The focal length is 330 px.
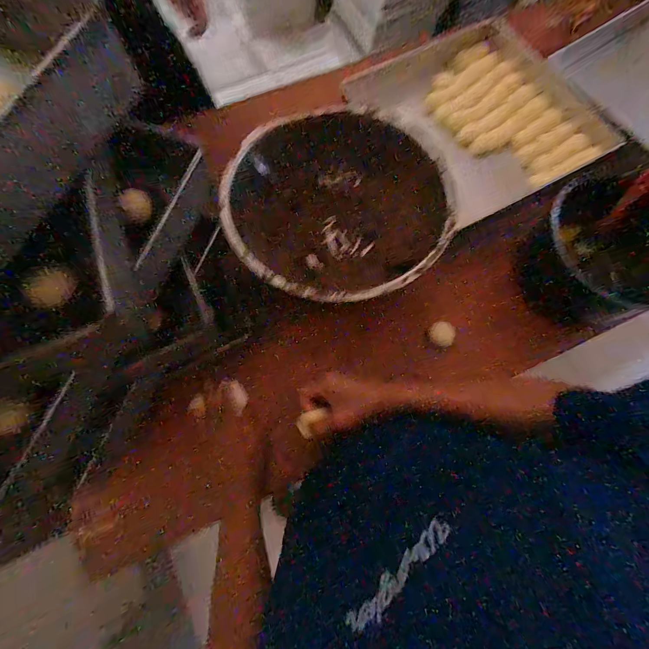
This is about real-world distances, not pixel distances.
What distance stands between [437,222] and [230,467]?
0.499 meters

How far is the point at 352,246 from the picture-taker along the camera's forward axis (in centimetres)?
64.7

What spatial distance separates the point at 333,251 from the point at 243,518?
0.465 meters

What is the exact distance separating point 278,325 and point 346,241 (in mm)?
233

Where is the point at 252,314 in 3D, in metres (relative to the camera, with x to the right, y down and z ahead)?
(-0.112, -0.015, 0.516)

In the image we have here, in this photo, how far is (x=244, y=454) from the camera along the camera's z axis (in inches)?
17.52

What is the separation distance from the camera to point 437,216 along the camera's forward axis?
0.571 metres

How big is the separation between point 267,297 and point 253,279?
3.6cm

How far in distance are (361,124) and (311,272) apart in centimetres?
27.2

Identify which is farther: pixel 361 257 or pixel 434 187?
pixel 361 257

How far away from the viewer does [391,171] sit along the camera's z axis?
0.598 metres

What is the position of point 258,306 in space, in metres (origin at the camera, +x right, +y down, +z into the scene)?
(-0.104, -0.029, 0.522)

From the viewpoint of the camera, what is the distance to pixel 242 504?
417mm

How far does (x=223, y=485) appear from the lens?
0.411 meters

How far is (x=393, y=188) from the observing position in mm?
606

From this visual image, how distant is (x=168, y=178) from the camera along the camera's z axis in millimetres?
456

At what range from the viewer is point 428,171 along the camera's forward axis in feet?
1.831

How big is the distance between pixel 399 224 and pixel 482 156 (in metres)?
0.253

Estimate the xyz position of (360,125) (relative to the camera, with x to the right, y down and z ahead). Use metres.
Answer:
(0.063, -0.351, 0.586)
